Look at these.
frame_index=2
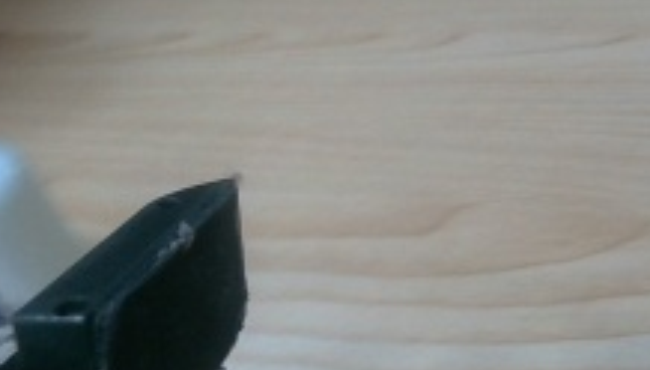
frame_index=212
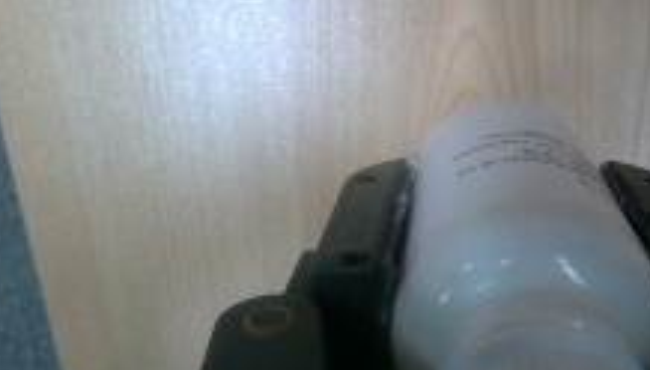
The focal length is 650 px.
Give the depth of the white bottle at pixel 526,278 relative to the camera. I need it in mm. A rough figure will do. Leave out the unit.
67
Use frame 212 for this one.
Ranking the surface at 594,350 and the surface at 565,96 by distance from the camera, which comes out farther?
surface at 565,96
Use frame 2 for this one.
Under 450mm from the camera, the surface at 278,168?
Yes.
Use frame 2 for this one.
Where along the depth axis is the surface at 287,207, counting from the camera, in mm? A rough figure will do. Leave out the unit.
196
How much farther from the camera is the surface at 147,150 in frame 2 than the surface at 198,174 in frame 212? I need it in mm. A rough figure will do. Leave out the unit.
47
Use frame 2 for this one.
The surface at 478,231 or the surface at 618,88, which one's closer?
surface at 478,231
